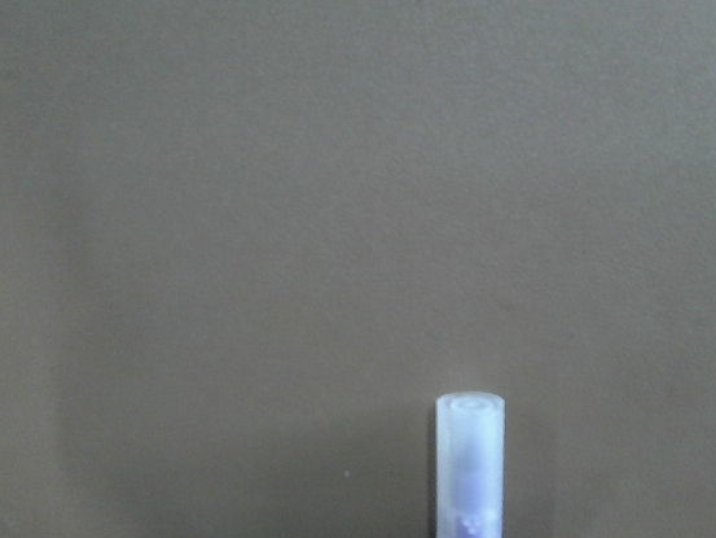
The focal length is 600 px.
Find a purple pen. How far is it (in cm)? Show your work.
Position in the image: (470, 418)
Endpoints: (436, 502), (501, 502)
Span in pixels = 501 - 436 = 65 px
Actual span ≈ 1.5 cm
Depth = focal length * actual span / span in pixels = 600 * 1.5 / 65 = 13.8 cm
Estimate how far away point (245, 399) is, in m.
0.143
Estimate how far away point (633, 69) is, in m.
0.132
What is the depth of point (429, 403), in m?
0.144
